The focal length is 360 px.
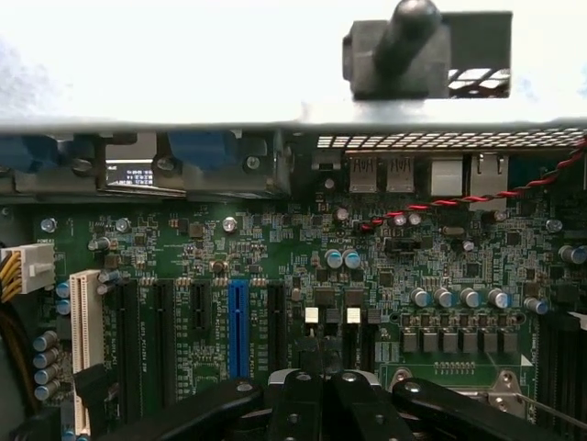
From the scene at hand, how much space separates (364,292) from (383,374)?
46 mm

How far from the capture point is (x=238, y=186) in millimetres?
85

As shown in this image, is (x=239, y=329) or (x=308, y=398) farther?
(x=239, y=329)

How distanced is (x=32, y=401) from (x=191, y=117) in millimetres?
233

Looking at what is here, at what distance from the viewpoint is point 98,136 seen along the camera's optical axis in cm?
8.4

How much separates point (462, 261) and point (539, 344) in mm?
61

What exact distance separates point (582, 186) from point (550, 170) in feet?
0.068

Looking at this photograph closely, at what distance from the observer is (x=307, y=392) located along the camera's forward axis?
9.4 cm

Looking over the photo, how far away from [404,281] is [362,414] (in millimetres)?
120

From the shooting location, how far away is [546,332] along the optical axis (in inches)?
7.35

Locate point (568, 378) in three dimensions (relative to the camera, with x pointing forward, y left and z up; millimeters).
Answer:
(190, -146, -82)

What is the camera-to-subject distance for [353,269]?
19.3 cm

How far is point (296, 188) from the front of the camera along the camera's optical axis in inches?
7.52

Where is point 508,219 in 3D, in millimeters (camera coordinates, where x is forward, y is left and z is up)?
(189, -114, 3)

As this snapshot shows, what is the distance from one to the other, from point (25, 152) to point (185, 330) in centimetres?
14.4

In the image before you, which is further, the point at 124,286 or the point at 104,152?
the point at 124,286

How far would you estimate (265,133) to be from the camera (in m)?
0.081

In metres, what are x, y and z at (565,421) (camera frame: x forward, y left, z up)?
(0.190, -0.145, -0.104)

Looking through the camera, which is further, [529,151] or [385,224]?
[385,224]

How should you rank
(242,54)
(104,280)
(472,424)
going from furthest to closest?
(104,280) > (472,424) > (242,54)

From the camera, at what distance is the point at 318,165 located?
6.51 inches

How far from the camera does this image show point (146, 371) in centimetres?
19.9

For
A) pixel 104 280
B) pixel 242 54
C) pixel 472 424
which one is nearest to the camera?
pixel 242 54
